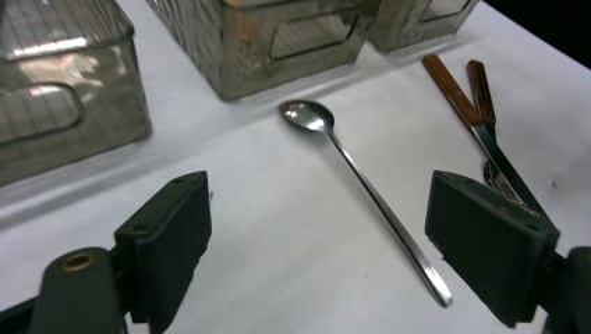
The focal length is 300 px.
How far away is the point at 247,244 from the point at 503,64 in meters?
0.38

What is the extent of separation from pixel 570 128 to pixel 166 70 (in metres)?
0.41

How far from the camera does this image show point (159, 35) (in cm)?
25.9

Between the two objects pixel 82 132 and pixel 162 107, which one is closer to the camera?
pixel 82 132

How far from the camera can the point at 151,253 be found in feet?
0.20

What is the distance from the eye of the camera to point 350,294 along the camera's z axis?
0.17 m

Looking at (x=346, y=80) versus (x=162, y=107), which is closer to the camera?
(x=162, y=107)

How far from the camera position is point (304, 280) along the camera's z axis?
17.0 cm

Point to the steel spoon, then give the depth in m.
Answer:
(363,173), 0.218 m

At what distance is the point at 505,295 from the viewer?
0.233 ft

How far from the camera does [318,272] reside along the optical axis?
0.17 m

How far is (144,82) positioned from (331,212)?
6.61 inches

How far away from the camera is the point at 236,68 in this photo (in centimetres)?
20.8

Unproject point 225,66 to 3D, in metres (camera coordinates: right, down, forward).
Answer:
(-0.047, -0.069, 0.205)

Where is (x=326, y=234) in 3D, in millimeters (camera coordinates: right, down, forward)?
(20, 43, 189)

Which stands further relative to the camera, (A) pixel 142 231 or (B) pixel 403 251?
(B) pixel 403 251

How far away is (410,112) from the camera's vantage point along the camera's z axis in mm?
276

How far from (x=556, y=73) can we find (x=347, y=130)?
13.20 inches
